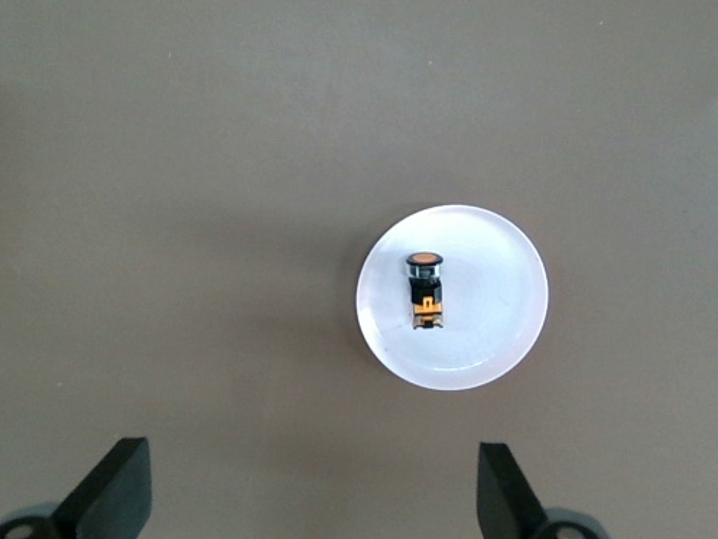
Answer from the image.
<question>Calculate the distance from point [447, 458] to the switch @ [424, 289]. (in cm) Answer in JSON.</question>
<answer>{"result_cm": 20.2}</answer>
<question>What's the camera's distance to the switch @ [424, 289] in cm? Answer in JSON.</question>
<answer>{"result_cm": 51.8}</answer>
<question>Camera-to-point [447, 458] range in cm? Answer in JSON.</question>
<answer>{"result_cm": 59.8}</answer>
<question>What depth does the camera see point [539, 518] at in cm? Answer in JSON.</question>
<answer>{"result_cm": 11.7}</answer>
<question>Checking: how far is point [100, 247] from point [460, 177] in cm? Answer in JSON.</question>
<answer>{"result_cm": 35.8}</answer>
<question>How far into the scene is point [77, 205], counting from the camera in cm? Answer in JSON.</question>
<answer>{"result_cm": 53.7}</answer>
